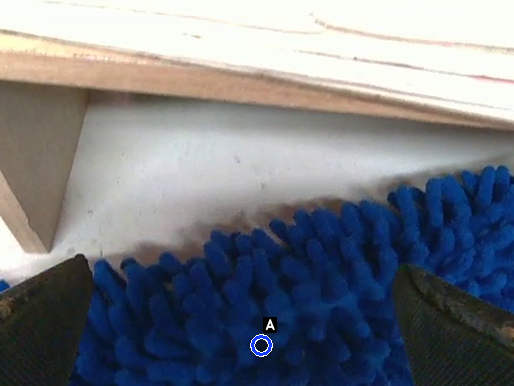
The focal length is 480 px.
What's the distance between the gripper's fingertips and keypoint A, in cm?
3.8 centimeters.

